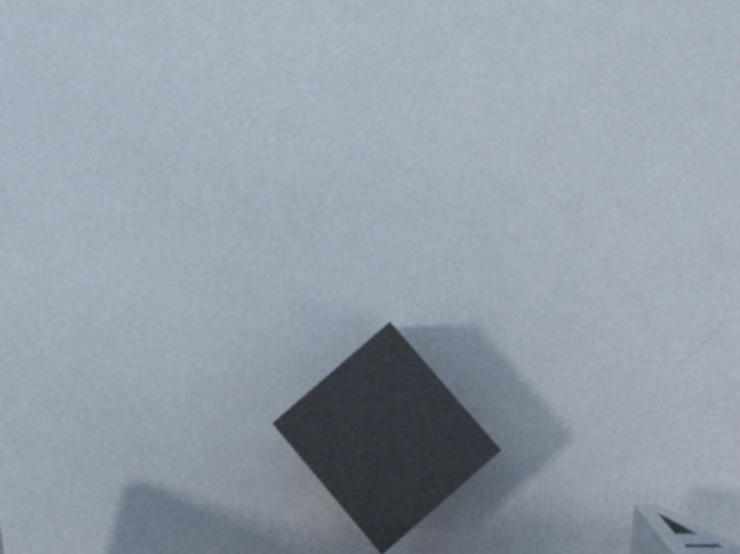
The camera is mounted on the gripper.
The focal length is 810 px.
Question: Checking: how far is the block at (387, 437) from my camera right now (centimetres)? Roughly is fine.
Answer: Maybe 11 centimetres.

Question: Estimate depth: the surface at (415, 103). Use centimetres. Roughly is fine.
Answer: Roughly 14 centimetres from the viewpoint.

Question: What's the as-the-crow-flies distance from the block at (387, 437) to the surface at (156, 122) (centimetres)? Roughly is fine.
Answer: 7 centimetres

